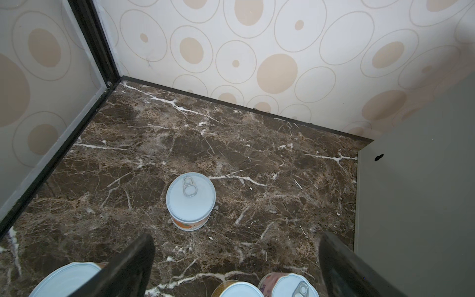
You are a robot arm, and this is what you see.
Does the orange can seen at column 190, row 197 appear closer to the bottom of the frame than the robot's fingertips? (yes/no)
no
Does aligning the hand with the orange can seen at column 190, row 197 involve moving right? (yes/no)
no
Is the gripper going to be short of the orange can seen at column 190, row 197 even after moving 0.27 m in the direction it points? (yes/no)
no
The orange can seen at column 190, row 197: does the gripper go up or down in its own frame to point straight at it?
down
